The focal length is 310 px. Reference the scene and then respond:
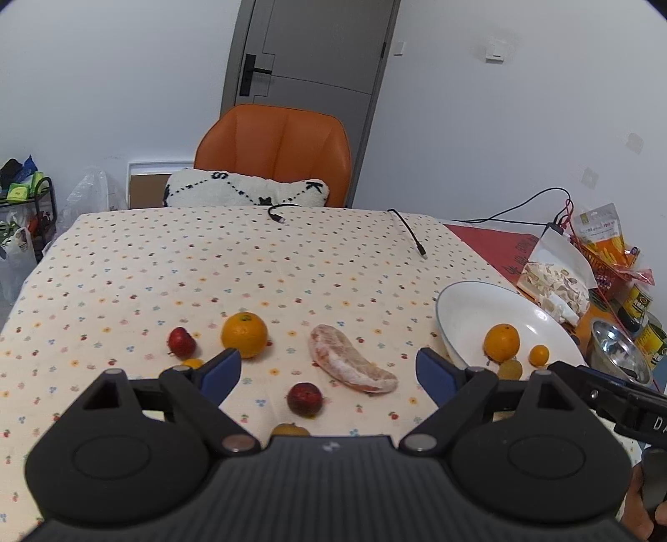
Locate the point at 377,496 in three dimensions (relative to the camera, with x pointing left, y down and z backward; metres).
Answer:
(-0.008, 0.038, -0.044)

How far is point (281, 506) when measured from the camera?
0.042 metres

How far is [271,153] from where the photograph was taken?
905 millimetres

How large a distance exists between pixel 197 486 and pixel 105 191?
159.9cm

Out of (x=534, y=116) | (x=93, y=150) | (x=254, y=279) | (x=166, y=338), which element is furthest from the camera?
(x=93, y=150)

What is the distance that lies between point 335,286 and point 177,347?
199 mm

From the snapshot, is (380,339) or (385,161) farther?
(385,161)

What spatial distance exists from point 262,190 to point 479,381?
0.838 m

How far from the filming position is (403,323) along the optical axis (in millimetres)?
336

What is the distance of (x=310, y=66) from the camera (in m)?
1.403

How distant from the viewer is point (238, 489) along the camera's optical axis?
0.147 ft

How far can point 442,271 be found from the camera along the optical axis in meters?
0.460

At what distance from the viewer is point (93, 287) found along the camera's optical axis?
0.880 ft

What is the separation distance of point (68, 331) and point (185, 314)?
0.127 meters

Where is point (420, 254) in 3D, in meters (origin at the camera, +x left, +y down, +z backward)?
(-0.147, -0.040, -0.496)

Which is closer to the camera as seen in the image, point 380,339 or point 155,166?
point 380,339

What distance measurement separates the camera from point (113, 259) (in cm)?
31.7

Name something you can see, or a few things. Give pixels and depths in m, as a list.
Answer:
- cloth (208,267): 0.351 m
